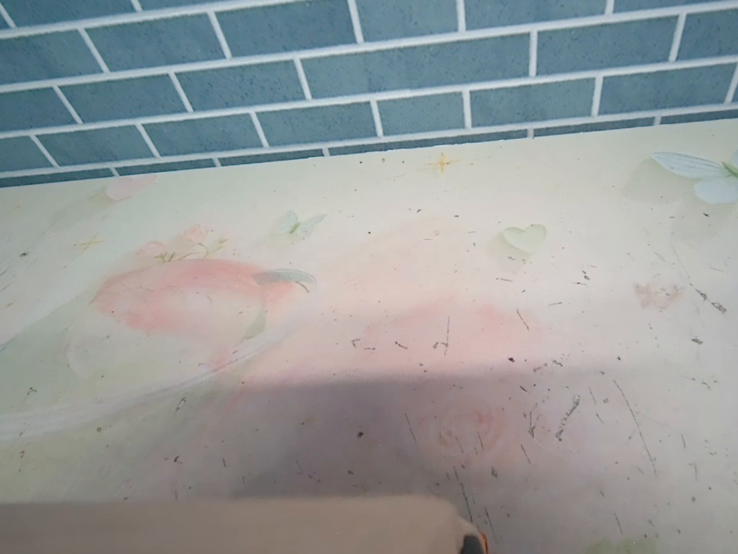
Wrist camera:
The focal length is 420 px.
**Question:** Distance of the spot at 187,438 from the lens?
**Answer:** Approx. 261 millimeters.

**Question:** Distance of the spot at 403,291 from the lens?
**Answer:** Approx. 304 millimeters.

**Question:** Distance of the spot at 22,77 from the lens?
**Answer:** Approx. 509 millimeters.

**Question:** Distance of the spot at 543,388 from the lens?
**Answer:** Approx. 221 millimeters.

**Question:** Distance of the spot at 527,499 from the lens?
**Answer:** Approx. 183 millimeters.

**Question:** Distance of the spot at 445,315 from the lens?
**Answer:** Approx. 278 millimeters.

